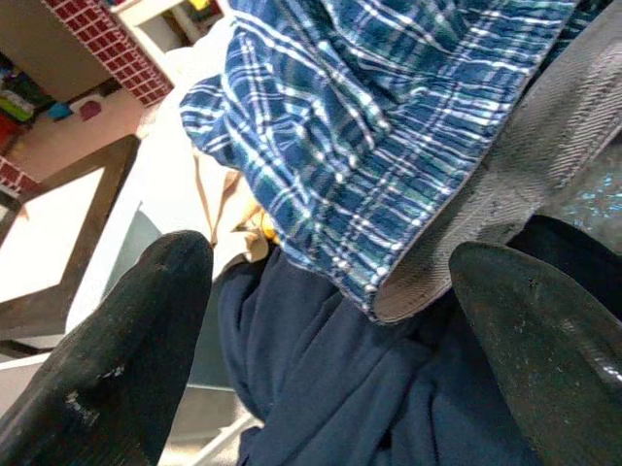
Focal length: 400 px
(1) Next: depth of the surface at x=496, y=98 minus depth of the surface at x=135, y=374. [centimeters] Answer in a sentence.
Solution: With the surface at x=135, y=374 set to zero depth, the surface at x=496, y=98 sits at 5.6 cm.
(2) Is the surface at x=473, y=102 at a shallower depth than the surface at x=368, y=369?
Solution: Yes
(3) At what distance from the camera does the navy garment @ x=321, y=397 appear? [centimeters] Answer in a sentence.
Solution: Looking through the camera, the navy garment @ x=321, y=397 is about 19.5 cm away.
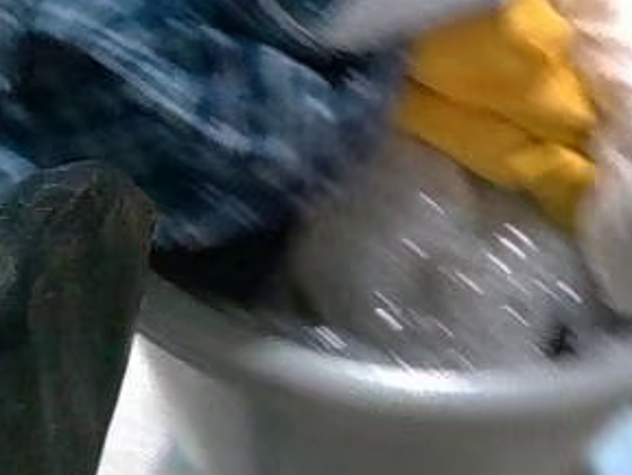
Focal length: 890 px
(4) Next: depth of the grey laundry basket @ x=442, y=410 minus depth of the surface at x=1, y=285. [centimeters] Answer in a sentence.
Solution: With the surface at x=1, y=285 set to zero depth, the grey laundry basket @ x=442, y=410 sits at 18.6 cm.
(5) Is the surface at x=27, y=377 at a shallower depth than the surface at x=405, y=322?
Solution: Yes
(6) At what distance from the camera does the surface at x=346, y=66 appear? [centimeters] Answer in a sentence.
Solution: Looking through the camera, the surface at x=346, y=66 is about 25.5 cm away.
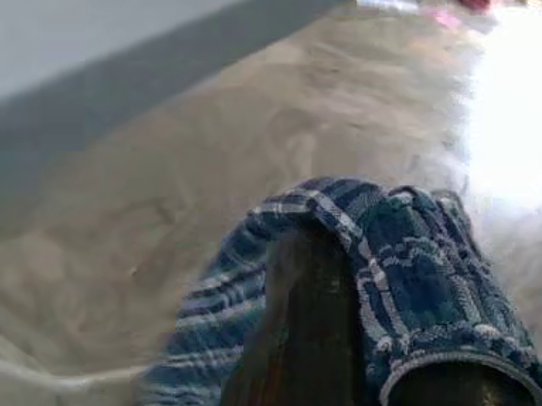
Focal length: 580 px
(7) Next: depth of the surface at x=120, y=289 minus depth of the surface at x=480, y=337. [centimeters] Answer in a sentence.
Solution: With the surface at x=480, y=337 set to zero depth, the surface at x=120, y=289 sits at 99.4 cm.
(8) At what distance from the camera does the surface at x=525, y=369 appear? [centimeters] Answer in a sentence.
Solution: Looking through the camera, the surface at x=525, y=369 is about 5.9 cm away.
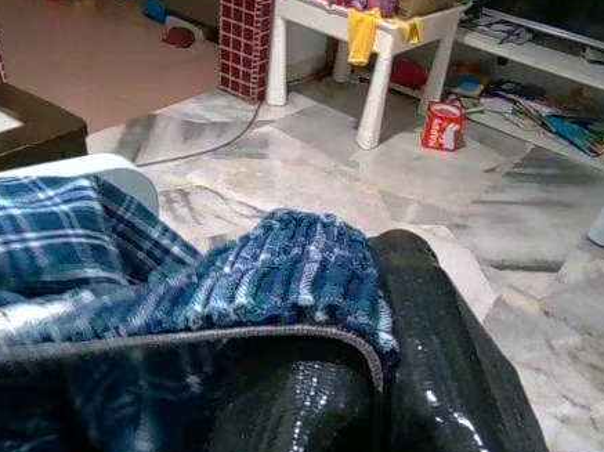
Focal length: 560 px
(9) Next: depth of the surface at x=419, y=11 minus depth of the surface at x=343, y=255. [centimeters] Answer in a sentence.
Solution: With the surface at x=343, y=255 set to zero depth, the surface at x=419, y=11 sits at 163.4 cm.
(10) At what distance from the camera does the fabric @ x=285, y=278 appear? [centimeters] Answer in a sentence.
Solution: Looking through the camera, the fabric @ x=285, y=278 is about 6.8 cm away.
